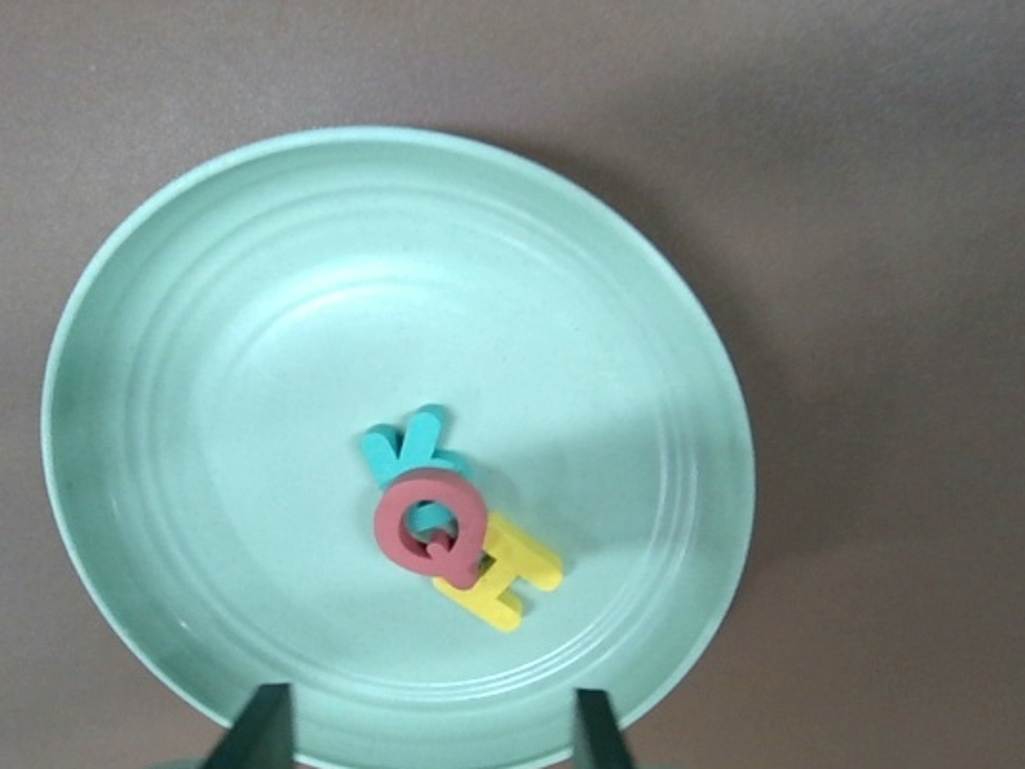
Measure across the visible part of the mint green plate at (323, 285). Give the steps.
Real span ≈ 19.4 cm
Edge pixels: (68, 302), (728, 603)
Span in the image = √((728 − 68)² + (603 − 302)²) = 725 px
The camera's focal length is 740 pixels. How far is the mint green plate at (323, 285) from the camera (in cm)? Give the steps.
Distance = focal length × real span / span in the image = 740 × 19.4 / 725 = 19.8 cm
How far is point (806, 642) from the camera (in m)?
0.24
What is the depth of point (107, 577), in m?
0.23
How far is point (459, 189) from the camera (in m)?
0.18
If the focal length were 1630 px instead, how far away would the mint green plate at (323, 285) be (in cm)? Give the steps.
Distance = focal length × real span / span in the image = 1630 × 19.4 / 725 = 43.6 cm
